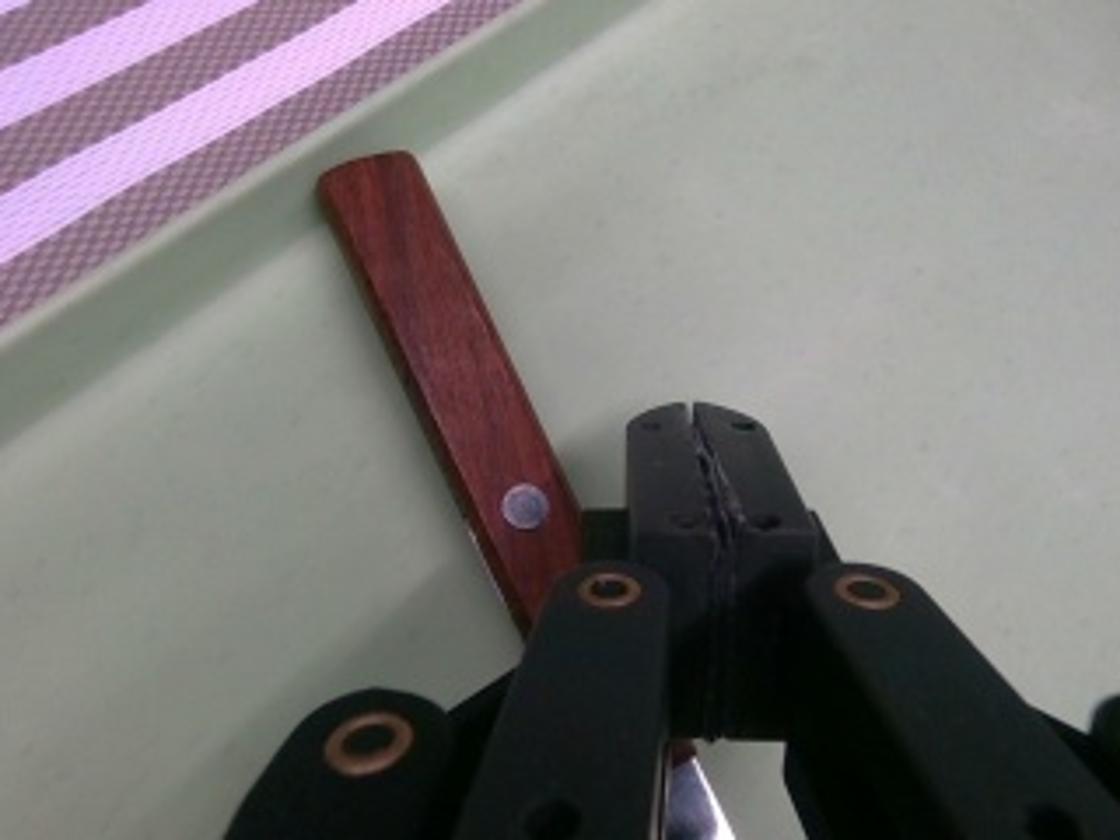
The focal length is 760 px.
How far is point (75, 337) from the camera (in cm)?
10.7
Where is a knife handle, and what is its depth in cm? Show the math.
Location: (467, 390)
Endpoints: (417, 406), (508, 363)
Size in the image = √((508 − 417)² + (406 − 363)²) = 101 px
Actual size ≈ 1.5 cm
Depth = focal length × actual size ÷ size in the image = 760 × 1.5 ÷ 101 = 11.3 cm
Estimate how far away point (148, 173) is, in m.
0.127
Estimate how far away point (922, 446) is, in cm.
12.8
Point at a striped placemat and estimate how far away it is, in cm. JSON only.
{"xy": [78, 113], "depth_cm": 13.0}
